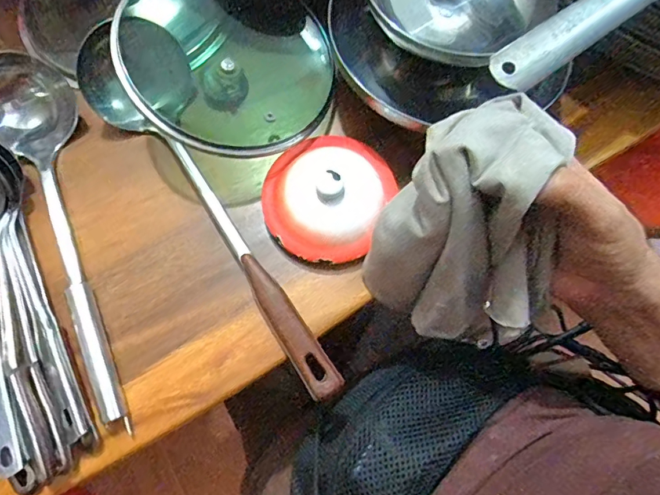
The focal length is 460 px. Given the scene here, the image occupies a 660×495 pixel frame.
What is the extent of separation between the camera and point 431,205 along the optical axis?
0.25 m

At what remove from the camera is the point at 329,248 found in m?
0.35

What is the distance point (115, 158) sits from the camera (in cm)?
38.6

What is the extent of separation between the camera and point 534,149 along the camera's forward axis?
9.08 inches

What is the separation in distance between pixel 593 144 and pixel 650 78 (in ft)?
0.53

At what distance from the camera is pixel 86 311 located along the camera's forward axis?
0.34m

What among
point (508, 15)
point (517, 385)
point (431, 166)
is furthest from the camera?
point (517, 385)

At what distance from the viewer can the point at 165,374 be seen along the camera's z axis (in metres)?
0.34

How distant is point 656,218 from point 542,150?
71.7cm

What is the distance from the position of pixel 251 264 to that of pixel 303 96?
0.502 ft

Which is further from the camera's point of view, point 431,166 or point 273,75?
point 273,75

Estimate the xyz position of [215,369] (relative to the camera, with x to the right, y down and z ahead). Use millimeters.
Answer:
(-86, 91, 345)

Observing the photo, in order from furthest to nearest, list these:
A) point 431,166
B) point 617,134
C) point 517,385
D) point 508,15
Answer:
point 617,134, point 517,385, point 508,15, point 431,166

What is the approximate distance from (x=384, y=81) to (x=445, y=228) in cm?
16.9

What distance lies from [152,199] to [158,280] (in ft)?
0.23

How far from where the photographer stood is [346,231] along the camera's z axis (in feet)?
1.15

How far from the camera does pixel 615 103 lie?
0.47 metres

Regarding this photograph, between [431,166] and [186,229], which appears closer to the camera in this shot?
[431,166]

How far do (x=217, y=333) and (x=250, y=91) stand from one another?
0.21 m

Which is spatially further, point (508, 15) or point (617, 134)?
point (617, 134)

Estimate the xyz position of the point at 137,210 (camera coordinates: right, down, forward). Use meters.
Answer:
(-0.161, -0.030, 0.376)

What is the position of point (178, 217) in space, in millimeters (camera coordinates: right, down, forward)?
(-125, -24, 374)

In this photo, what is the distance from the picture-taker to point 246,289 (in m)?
0.36
